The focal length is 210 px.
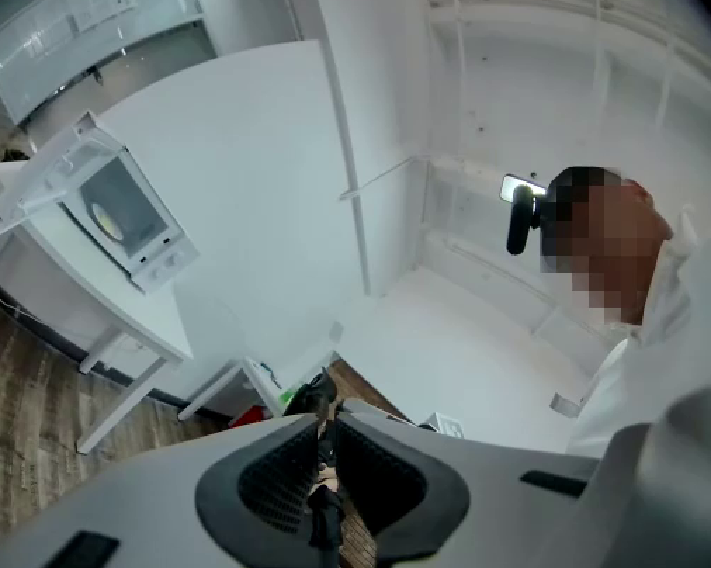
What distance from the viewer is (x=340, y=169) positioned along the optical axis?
1.46 meters

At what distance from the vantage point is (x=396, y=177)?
186.4 centimetres

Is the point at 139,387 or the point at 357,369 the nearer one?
the point at 139,387

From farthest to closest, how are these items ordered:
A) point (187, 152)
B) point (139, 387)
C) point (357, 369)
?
point (357, 369)
point (187, 152)
point (139, 387)

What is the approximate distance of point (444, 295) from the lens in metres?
2.59

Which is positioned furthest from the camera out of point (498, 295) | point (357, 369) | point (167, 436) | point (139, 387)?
point (498, 295)

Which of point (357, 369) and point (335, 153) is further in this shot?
point (357, 369)

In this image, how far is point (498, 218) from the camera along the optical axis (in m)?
1.97

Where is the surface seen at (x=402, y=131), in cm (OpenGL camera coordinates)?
(42.0, 128.7, -163.9)

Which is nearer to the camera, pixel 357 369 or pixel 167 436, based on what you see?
pixel 167 436

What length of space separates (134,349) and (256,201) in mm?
1155

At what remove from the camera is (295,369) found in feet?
6.75

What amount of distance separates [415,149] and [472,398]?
2.39 meters

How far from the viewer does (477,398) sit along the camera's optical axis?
5.820 ft

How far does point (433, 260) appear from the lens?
2.78 metres

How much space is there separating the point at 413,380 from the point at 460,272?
4.727ft

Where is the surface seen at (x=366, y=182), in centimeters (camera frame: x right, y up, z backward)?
(9.3, 79.5, -161.7)

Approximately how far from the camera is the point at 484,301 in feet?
8.16

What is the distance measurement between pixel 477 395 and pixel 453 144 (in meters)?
2.42

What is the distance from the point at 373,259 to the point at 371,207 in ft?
1.80

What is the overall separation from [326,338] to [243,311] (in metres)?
1.12

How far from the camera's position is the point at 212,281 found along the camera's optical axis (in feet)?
3.63

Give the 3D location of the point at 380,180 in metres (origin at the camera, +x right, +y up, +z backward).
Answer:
(0.215, 0.857, -1.720)
